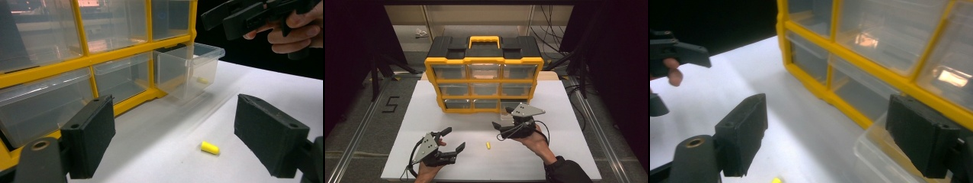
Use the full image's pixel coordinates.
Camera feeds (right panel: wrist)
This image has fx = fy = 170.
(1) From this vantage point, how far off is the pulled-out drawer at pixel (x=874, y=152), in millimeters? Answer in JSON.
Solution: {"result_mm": 141}
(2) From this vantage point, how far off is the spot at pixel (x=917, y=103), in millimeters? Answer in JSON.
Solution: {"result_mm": 84}
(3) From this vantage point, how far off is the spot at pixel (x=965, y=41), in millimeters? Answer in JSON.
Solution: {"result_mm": 135}
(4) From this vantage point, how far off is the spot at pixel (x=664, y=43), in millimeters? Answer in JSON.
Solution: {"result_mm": 195}
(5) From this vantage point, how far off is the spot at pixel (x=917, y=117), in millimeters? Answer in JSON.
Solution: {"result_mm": 73}
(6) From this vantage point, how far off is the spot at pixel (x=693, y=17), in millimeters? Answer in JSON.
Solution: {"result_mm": 388}
